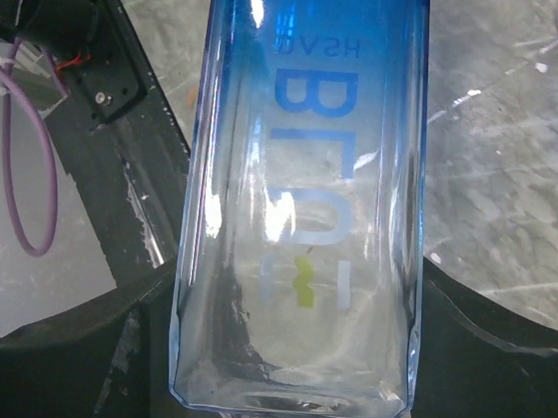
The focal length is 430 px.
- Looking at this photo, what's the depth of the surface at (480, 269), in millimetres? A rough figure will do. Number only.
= 277
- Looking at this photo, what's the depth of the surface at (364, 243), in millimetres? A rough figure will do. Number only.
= 105
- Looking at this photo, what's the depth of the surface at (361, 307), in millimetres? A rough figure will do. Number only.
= 103
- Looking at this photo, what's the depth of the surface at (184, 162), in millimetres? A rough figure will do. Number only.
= 377
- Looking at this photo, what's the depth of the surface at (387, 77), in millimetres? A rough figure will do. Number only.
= 109
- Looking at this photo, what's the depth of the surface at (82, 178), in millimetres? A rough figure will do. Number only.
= 420
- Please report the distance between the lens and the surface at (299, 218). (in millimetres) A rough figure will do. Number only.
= 108
